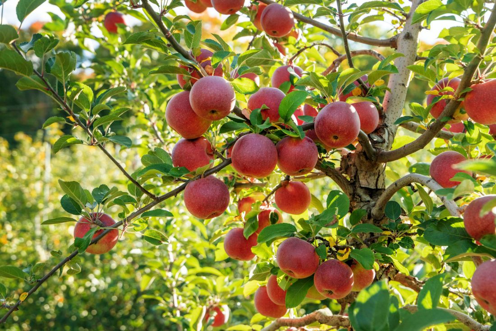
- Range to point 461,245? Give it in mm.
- 910 mm.
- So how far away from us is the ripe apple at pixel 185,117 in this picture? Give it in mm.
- 1062 mm.
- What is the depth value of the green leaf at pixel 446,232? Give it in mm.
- 945 mm.
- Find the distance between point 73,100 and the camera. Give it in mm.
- 1057 mm.
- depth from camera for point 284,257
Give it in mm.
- 1075 mm.
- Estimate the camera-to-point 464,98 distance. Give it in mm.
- 1030 mm.
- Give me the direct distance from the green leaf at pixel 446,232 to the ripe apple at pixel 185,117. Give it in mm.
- 445 mm.
